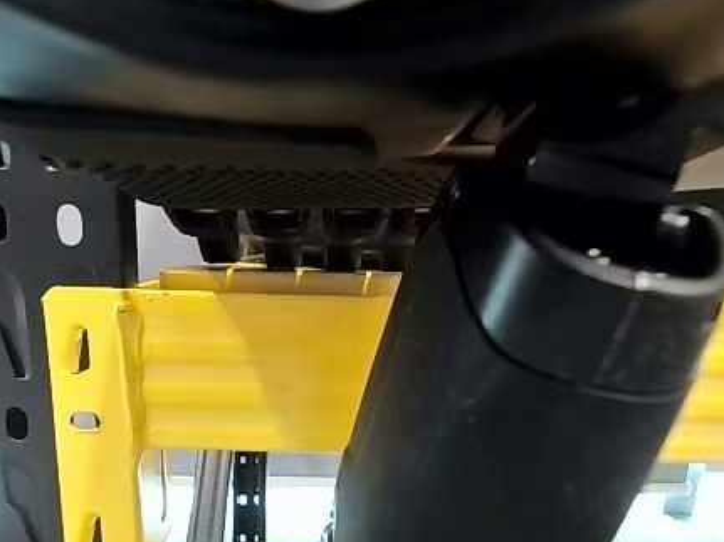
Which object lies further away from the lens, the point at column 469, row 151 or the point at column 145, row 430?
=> The point at column 145, row 430 is the more distant one.
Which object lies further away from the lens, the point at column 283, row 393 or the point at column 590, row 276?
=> The point at column 283, row 393 is the more distant one.
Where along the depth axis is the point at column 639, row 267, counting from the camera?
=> Around 59 mm.
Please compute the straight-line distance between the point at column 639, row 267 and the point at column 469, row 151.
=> 24 mm or so.
